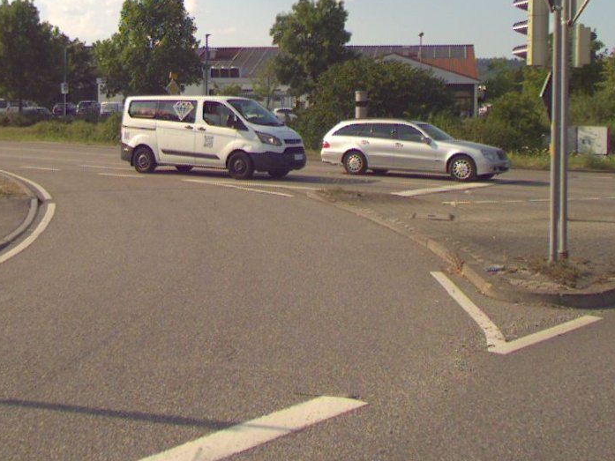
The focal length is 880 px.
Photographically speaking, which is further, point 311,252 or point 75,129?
point 75,129

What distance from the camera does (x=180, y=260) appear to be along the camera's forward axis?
9.21 meters

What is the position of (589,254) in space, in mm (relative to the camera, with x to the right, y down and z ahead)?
(2691, 191, 9371)

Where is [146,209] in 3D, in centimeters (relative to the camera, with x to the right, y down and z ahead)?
(-263, -31, 1409)

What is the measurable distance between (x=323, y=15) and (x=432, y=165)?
90.6ft

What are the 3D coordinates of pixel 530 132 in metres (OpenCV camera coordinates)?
(8.94, -3.96, 38.14)

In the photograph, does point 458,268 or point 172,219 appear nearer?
point 458,268

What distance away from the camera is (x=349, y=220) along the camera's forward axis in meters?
12.8

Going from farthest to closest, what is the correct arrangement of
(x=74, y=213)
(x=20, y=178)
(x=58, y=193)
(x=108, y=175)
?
(x=108, y=175)
(x=20, y=178)
(x=58, y=193)
(x=74, y=213)

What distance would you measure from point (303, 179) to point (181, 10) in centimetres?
3632

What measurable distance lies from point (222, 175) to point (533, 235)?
10999 mm

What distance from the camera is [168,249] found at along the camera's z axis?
9944 mm

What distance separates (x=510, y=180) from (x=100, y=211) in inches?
472

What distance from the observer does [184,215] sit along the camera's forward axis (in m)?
13.2

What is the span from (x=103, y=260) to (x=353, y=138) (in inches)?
605

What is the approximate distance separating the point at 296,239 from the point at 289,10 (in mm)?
41921

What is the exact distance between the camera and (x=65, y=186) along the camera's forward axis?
57.3 ft

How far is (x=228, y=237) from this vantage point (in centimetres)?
1100

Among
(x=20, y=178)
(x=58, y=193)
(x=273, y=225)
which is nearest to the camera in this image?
(x=273, y=225)

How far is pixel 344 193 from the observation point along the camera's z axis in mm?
16187

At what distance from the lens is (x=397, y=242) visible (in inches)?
426

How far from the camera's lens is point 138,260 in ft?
30.3

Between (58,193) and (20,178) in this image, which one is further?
(20,178)
